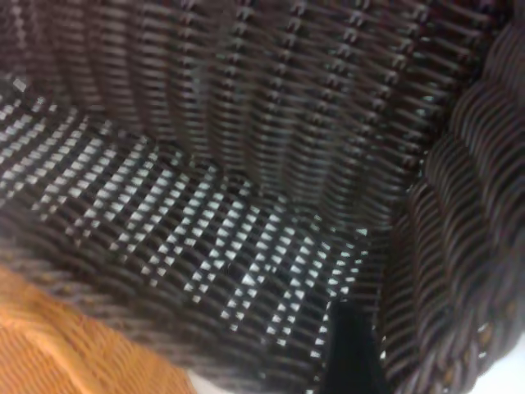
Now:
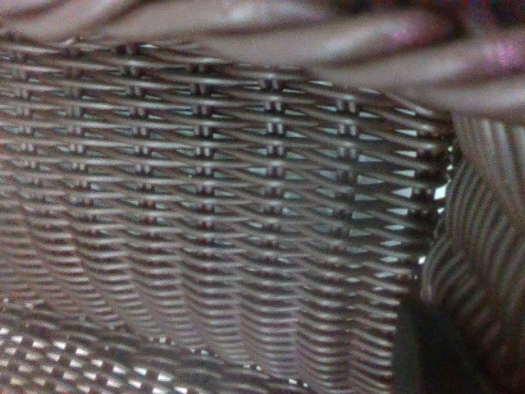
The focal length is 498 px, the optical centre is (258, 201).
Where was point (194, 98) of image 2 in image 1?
out of view
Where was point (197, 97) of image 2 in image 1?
out of view
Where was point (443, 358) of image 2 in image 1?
on the gripper
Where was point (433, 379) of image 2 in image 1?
on the gripper
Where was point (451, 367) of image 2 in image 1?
on the gripper
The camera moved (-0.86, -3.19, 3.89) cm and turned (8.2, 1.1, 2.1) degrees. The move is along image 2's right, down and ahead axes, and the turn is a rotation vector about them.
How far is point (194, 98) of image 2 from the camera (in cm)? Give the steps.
Same point in image 1: out of view, so can't triangulate
Depth by eye ≈ 15.9 cm
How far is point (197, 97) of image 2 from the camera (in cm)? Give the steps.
Same point in image 1: out of view, so can't triangulate
Depth by eye ≈ 15.9 cm
